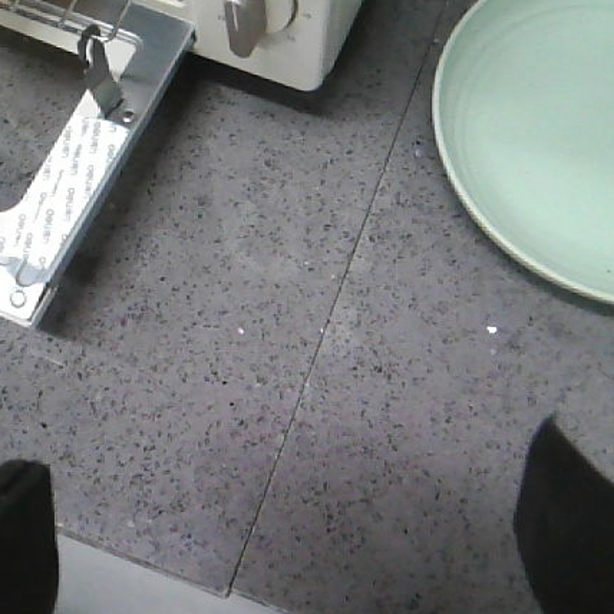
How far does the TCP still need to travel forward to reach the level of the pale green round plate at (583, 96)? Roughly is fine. Estimated 0.29 m.
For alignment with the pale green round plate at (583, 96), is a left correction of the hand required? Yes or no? No
